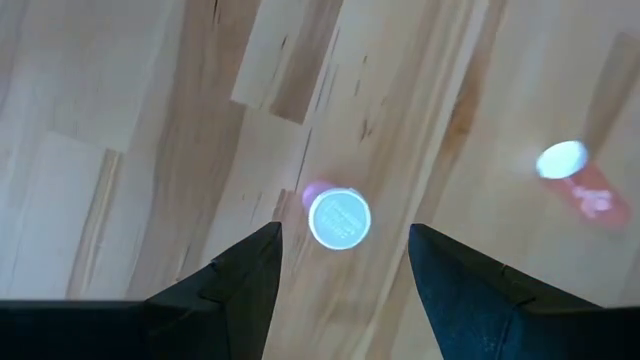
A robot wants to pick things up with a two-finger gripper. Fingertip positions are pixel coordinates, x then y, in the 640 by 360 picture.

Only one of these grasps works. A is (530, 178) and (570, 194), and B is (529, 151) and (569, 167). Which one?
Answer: B

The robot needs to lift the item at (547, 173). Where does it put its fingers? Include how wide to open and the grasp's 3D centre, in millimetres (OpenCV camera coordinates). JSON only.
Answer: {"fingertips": [[531, 121], [568, 197]], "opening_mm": 62, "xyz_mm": [156, -15, 220]}

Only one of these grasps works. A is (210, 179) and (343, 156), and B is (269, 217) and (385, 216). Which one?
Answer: B

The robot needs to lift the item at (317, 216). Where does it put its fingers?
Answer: [[293, 237], [365, 176]]

